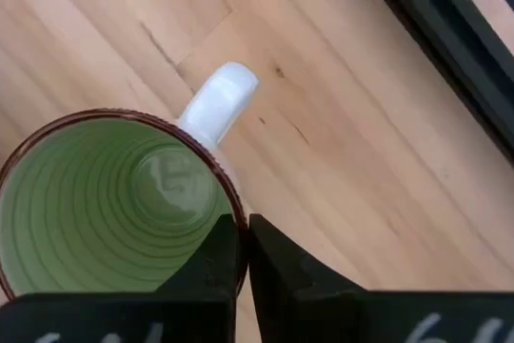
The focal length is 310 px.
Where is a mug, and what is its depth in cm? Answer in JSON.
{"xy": [114, 193], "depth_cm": 14.9}
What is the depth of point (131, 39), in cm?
20.5
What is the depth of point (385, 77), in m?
0.189
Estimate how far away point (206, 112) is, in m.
0.122
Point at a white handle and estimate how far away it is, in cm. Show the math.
Location: (222, 98)
Edges: (200, 89), (237, 115)
Apparent span = sqrt((237 - 200)^2 + (115 - 89)^2) = 45 px
Real span ≈ 1.8 cm
Distance = focal length * real span / apparent span = 310 * 1.8 / 45 = 12.4 cm
